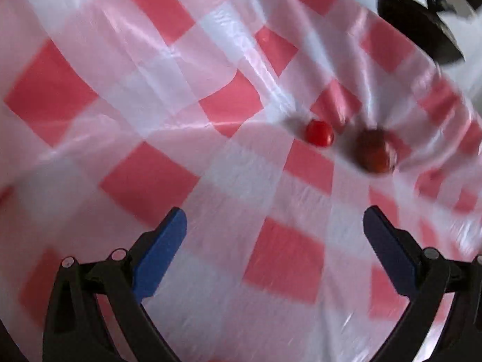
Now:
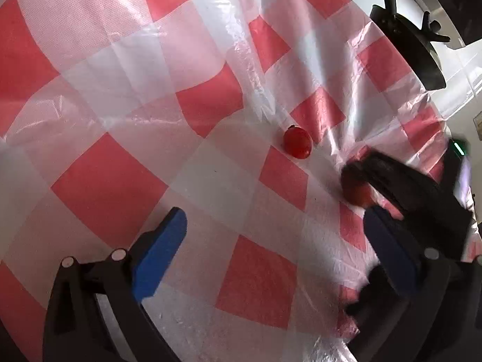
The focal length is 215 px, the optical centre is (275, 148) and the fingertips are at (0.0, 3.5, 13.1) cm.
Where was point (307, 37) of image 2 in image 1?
[310, 36]
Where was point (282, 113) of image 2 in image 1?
[302, 109]
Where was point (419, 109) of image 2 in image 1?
[432, 86]
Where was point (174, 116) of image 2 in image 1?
[201, 121]
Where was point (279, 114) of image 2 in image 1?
[299, 110]
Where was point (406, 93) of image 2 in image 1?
[417, 72]
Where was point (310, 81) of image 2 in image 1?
[322, 76]
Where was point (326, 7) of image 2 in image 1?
[321, 5]
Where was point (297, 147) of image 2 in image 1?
[319, 138]
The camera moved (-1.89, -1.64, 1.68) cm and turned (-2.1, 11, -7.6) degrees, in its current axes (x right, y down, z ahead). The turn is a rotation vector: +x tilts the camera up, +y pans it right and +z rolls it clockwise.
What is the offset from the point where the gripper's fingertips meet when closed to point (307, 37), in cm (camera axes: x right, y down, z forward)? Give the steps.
Match in image 1: (310, 36)
Lens distortion: too large to triangulate
Depth ≈ 21.7 cm
Right of the camera ≈ 3.6 cm
Down from the camera ≈ -12.5 cm
Offset = (right, down, depth) - fingertips = (3.6, -12.5, 21.7) - (0.0, 3.5, 13.1) = (3.6, -16.0, 8.6) cm
Would the fingertips close on that exact spot? no
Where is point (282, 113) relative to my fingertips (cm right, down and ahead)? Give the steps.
Match in image 1: (302, 109)
Lens distortion: small
Without the rotation = (302, 109) rotated by (2.1, -11, 7.6) degrees = (266, 102)
Disparity in x = 266 - 282 = -16 px
Pixels from centre = 266 - 275 = -9 px
Depth = (focal length * move right - pixels from centre * move ahead) / disparity = (215 * (-1.89) - (-9) * 1.68) / (-16) = (-406.35 - (-15.12)) / (-16) = -391.23 / (-16) = 24.5 cm
Right of the camera = (x - centre x) * depth / focal length = (282 - 275) * 24.5 / 215 = 0.8 cm
Down from the camera = (y - centre y) * depth / focal length = (113 - 148) * 24.5 / 215 = -4.0 cm
Offset = (right, down, depth) - fingertips = (0.8, -4.0, 24.5) - (0.0, 3.5, 13.1) = (0.8, -7.5, 11.4) cm
Would the fingertips close on that exact spot? no
